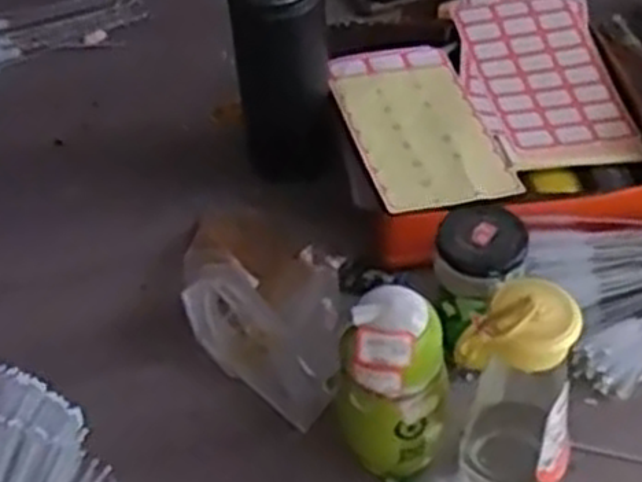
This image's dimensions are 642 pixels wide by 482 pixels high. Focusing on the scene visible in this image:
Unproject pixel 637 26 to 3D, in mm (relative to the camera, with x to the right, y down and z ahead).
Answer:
(333, -225, 1077)

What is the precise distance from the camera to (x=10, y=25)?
3.702 feet

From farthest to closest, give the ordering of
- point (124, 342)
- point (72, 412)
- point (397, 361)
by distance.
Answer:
1. point (124, 342)
2. point (72, 412)
3. point (397, 361)

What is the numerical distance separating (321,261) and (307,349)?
0.07 m

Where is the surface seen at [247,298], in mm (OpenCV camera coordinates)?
(-58, 45, 836)

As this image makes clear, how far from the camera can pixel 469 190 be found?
0.86 m

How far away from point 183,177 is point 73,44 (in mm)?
251

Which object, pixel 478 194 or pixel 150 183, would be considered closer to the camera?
pixel 478 194

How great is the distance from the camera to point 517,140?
90.5 cm

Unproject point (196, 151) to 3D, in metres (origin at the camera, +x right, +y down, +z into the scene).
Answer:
(-0.118, -0.085, 0.986)

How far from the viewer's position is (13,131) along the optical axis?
101.6cm

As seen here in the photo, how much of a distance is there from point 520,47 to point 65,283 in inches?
18.56

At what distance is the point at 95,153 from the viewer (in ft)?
3.26

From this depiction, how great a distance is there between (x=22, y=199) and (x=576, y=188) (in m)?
0.50

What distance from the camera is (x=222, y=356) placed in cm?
82.0

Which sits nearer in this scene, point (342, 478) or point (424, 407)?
point (424, 407)

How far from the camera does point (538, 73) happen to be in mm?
961

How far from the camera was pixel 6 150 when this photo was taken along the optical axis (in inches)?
39.44

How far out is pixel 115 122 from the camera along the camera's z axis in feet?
3.34

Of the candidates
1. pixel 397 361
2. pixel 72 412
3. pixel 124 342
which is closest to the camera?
pixel 397 361

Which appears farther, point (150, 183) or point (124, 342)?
point (150, 183)

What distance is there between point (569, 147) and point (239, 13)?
0.31 m

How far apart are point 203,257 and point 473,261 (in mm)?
238
